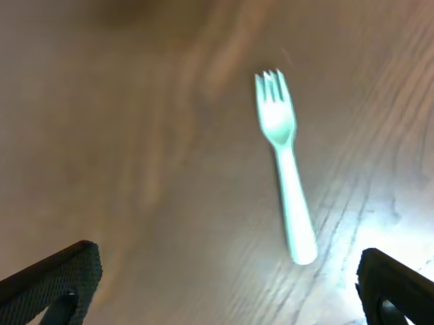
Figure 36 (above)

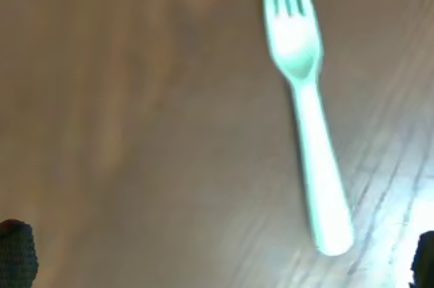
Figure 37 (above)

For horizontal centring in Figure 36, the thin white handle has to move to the left.
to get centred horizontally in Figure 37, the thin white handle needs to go left.
